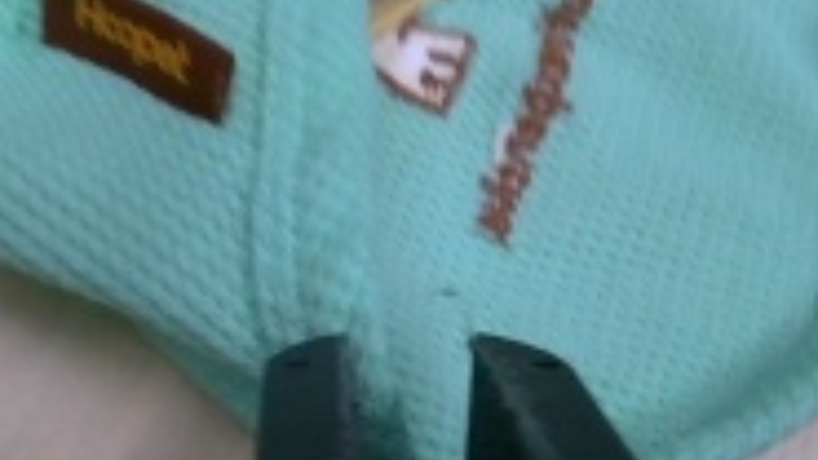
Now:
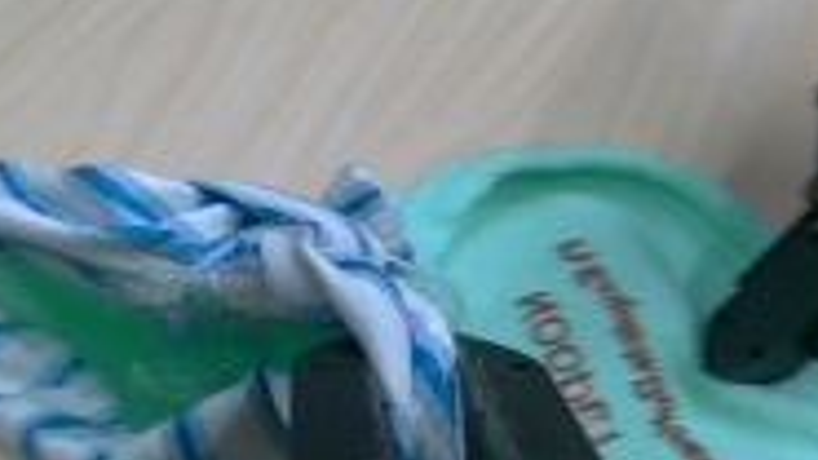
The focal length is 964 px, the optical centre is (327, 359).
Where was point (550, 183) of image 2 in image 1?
out of view
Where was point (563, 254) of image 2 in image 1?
out of view
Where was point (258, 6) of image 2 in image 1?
out of view
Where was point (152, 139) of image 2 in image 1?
out of view
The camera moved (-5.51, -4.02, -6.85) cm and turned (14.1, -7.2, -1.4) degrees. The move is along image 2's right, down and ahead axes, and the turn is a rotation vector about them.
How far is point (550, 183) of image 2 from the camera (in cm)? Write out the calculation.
Match in image 1: out of view, so can't triangulate
Depth by eye: about 27.3 cm
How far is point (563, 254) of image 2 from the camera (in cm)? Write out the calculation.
Match in image 1: out of view, so can't triangulate
Depth by eye: about 26.3 cm
